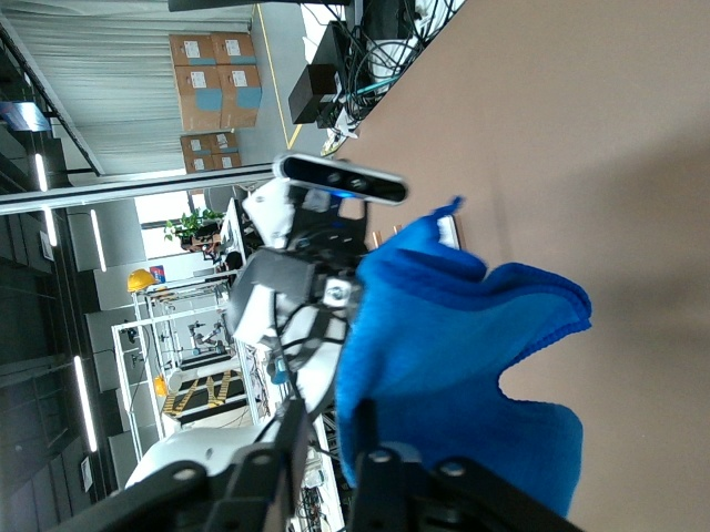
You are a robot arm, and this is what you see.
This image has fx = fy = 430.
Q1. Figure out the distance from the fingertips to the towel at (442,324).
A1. Estimated at 5.8 cm.

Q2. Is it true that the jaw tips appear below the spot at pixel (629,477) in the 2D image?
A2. No.

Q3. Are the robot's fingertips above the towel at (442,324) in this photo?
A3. No.

